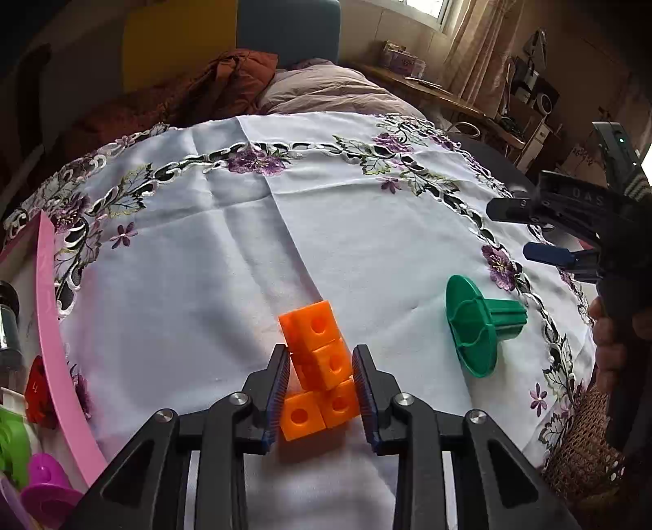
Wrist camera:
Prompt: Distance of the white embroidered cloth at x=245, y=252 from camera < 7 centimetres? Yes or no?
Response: No

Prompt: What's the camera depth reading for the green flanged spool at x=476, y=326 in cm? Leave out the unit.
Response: 14.1

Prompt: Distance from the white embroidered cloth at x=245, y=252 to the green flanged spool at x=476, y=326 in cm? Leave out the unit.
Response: 16.7

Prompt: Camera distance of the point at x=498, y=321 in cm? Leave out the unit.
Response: 13.4

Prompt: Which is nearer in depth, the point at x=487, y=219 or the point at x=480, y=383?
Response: point at x=480, y=383

